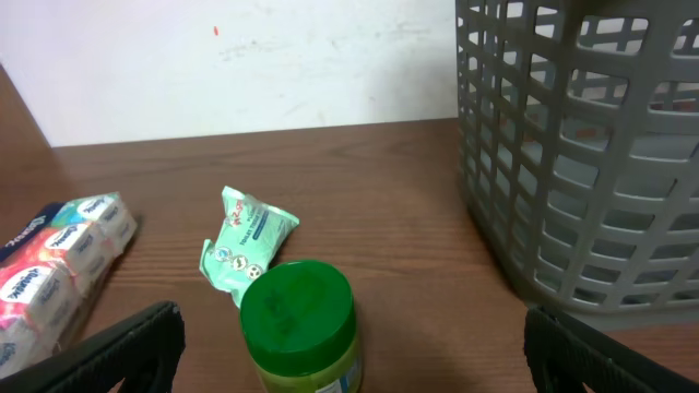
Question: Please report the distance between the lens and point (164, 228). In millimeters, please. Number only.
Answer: 412

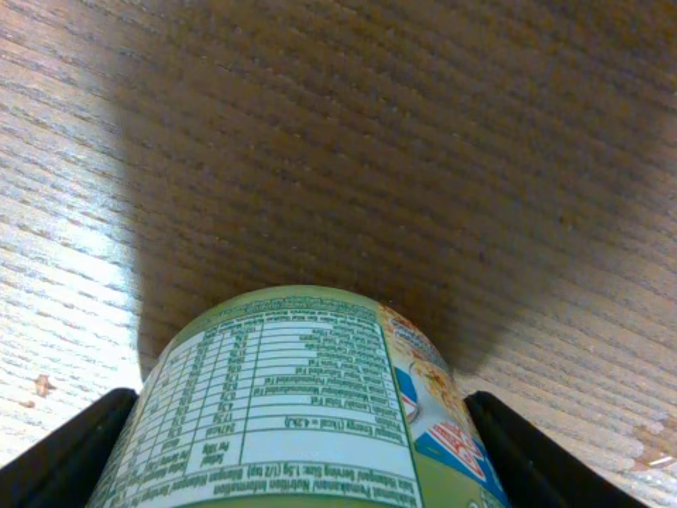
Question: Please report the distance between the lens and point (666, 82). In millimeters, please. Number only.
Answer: 86

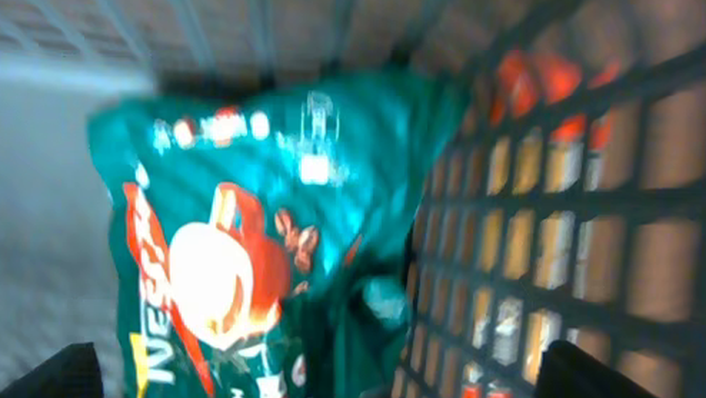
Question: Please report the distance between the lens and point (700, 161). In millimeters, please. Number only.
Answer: 117

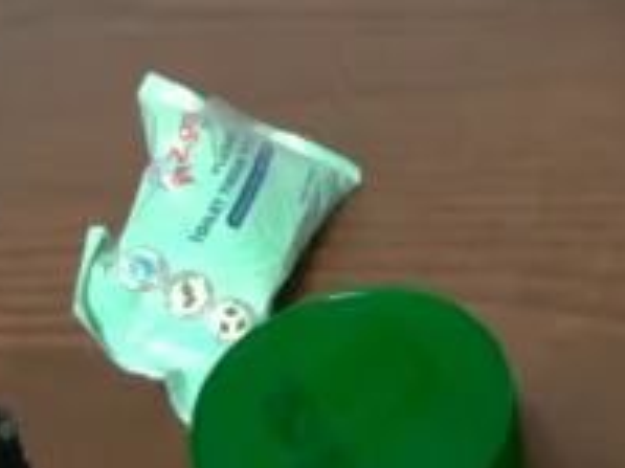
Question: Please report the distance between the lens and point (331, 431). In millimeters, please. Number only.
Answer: 211

